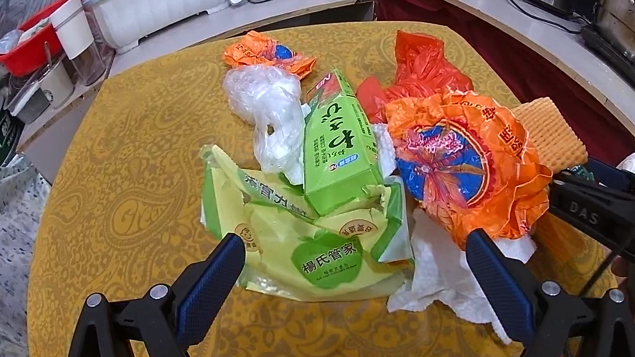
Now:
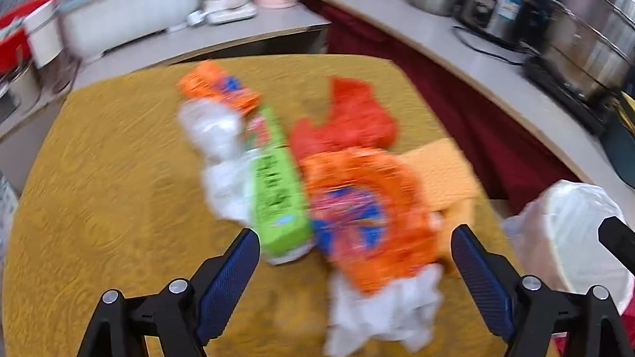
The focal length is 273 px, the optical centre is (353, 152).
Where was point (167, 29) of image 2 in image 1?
[206, 11]
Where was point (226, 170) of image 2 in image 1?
[284, 138]
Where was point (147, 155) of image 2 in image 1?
[189, 130]
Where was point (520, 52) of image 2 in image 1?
[574, 21]
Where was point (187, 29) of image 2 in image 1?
[228, 9]
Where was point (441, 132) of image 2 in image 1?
[514, 98]
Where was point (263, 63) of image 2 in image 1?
[315, 31]
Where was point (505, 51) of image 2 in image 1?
[560, 19]
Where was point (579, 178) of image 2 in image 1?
out of view
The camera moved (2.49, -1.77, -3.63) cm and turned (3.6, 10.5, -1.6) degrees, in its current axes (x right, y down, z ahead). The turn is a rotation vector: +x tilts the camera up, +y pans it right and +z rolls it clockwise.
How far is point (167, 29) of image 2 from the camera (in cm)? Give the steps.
Match in image 1: (206, 11)
Lens distortion: too large to triangulate
Depth: about 53.1 cm
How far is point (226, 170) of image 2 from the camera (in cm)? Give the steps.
Match in image 1: (284, 138)
Lens distortion: too large to triangulate
Depth: about 23.5 cm
